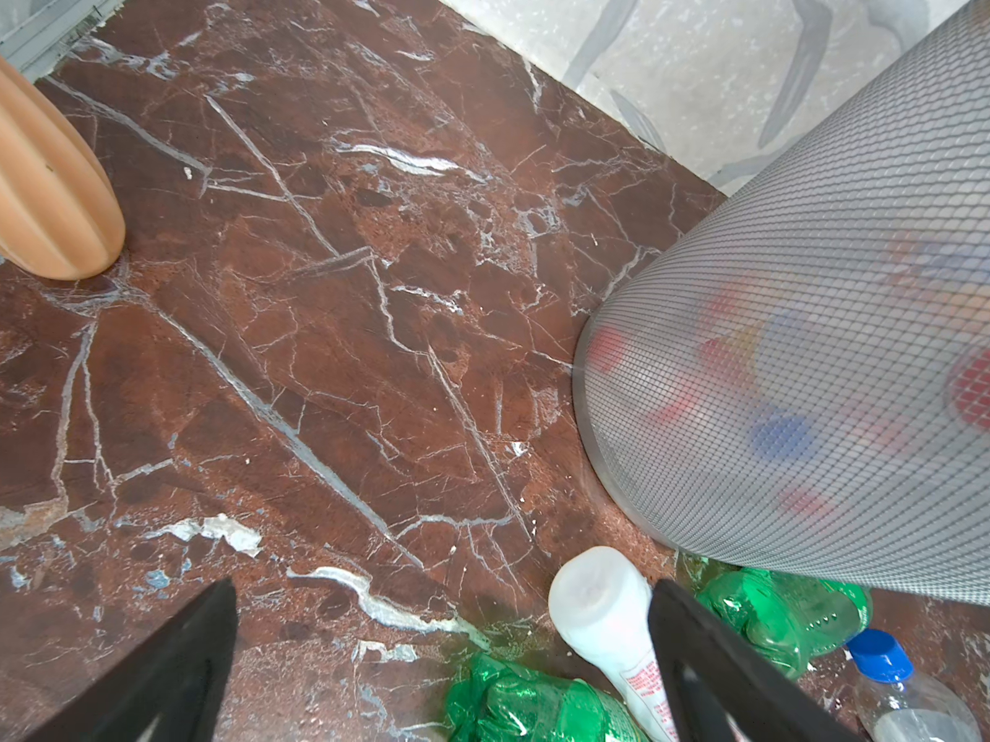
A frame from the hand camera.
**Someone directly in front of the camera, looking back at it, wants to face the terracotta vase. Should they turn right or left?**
Right

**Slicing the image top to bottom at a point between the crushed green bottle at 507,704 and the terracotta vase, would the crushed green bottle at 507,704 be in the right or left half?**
Right

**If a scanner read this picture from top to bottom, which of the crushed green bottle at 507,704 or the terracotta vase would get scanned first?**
The terracotta vase

